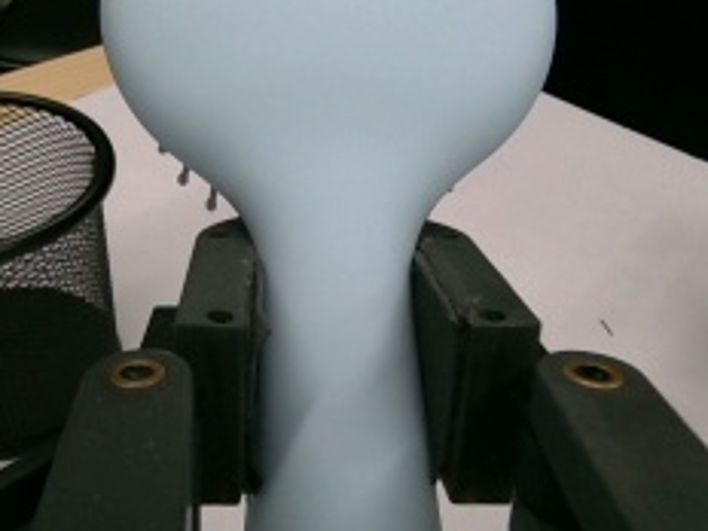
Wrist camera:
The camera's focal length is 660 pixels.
### I want to know how far pixel (492, 181) is from the camera.
Depth: 41.1 cm.

### Between pixel (245, 474) and pixel (267, 233), what's the distance?
Looks like 3.6 cm.

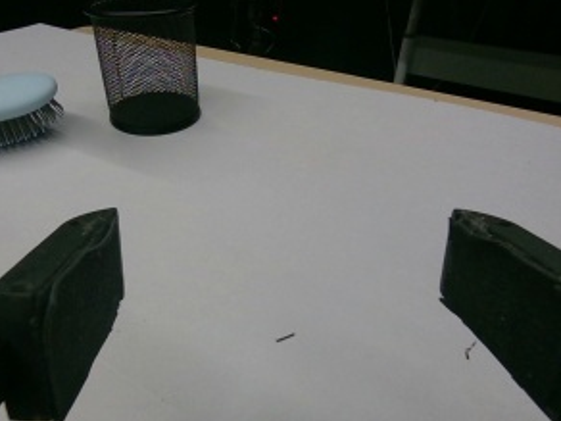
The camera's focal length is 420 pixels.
### I want to know how far pixel (8, 91) is from the camera.
Depth: 31.6 cm.

### Between pixel (177, 258) and pixel (444, 187), what's the distance?
Looks like 19.4 cm.

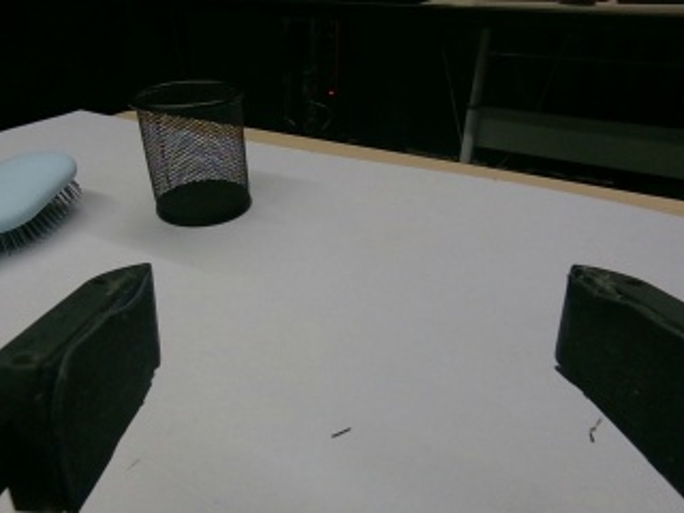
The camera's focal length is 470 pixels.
### I want to know how far pixel (308, 63) is from the camera.
Depth: 184.3 cm.

### Between pixel (90, 182) and pixel (522, 131), what's the distance?
Looks like 152.0 cm.

